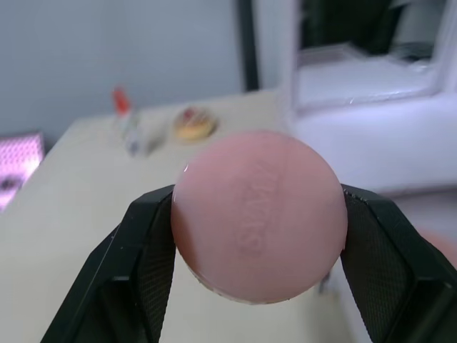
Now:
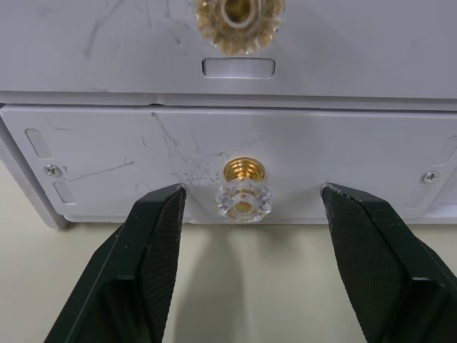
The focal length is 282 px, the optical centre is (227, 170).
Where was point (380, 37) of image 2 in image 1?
out of view
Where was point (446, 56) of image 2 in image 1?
out of view
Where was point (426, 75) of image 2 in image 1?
out of view
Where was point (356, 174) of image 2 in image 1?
out of view
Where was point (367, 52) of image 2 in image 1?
out of view
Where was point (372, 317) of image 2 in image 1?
on the gripper
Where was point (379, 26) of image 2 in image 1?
out of view
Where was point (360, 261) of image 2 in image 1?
on the gripper
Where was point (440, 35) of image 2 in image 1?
out of view
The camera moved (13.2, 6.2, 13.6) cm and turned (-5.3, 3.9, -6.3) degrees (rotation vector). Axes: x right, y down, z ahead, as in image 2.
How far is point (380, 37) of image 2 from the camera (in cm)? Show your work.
Same point in image 1: out of view, so can't triangulate
Estimated depth ≈ 7.1 cm
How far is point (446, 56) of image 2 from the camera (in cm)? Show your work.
Same point in image 1: out of view, so can't triangulate
Estimated depth ≈ 7.4 cm
